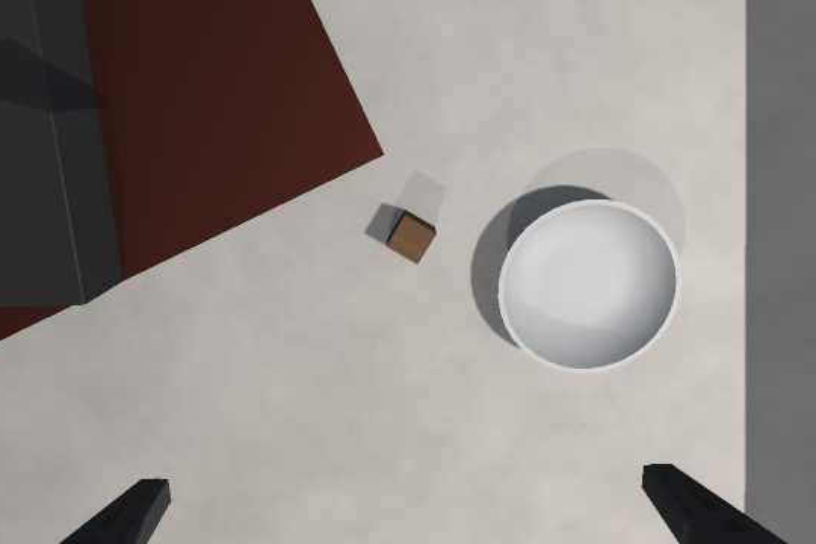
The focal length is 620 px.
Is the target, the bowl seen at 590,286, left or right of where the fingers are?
right
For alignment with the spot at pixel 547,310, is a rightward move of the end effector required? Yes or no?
yes
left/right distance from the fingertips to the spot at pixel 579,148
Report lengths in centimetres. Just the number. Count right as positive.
10.3
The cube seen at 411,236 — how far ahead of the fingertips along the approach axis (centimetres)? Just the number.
23.9
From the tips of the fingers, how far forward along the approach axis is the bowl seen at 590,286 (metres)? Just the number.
0.254
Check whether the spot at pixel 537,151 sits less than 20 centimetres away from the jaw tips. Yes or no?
no
